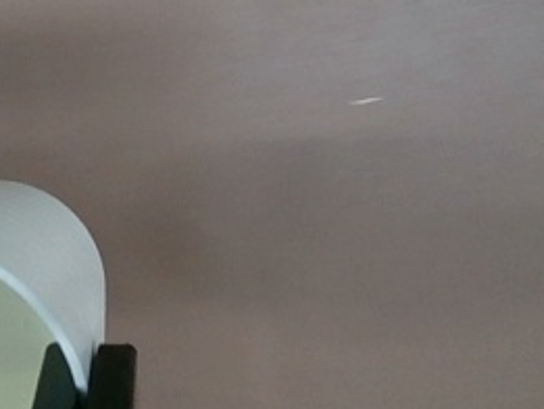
what is distance of pixel (78, 201) to the camera
(Unit: cm)
Answer: Approximately 30.4 cm
Tell me how far into the scene pixel (280, 247) sits, measured from the camera. (Unit: cm)
Answer: Approximately 31.6 cm
For this image, determine the depth of pixel (326, 109). (Unit: cm)
Answer: Approximately 30.9 cm
Work out how far pixel (401, 286) is from the camera's viewpoint. (Unit: cm)
Answer: Approximately 32.3 cm
Pixel (171, 9) — depth, in cm?
Answer: Approximately 29.5 cm
